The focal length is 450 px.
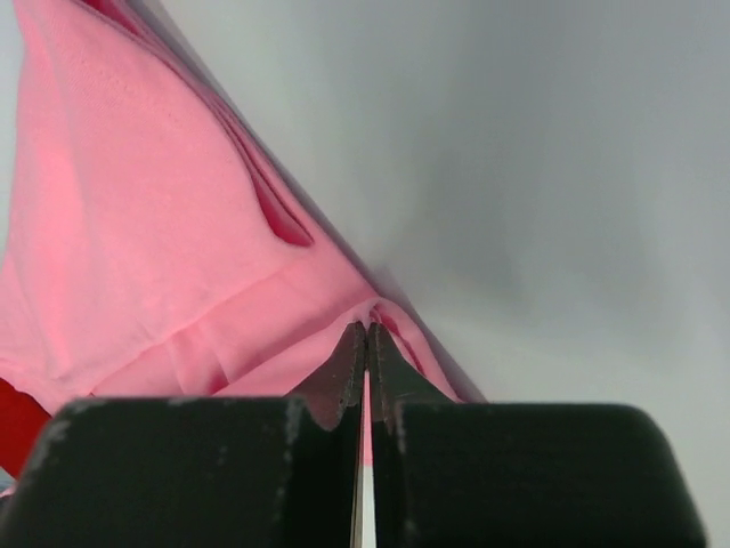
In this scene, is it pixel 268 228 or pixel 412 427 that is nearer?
pixel 412 427

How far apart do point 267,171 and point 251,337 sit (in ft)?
0.277

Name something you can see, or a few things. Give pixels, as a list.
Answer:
- pink t-shirt (149, 263)

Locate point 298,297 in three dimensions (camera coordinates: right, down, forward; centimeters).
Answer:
(-2.7, 0.7, 18.1)

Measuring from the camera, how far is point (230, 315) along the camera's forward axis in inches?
8.10

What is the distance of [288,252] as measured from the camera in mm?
171

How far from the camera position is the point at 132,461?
3.2 cm

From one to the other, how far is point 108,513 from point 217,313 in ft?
0.614

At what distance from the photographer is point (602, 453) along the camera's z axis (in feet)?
0.108

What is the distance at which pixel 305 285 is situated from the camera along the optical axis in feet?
0.582

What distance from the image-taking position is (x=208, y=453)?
1.28 inches

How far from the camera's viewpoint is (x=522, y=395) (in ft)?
0.554

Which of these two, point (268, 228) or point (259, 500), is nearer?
point (259, 500)

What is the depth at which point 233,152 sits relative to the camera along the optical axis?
0.158m

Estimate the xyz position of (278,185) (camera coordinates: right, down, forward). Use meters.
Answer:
(-0.031, -0.033, 0.158)
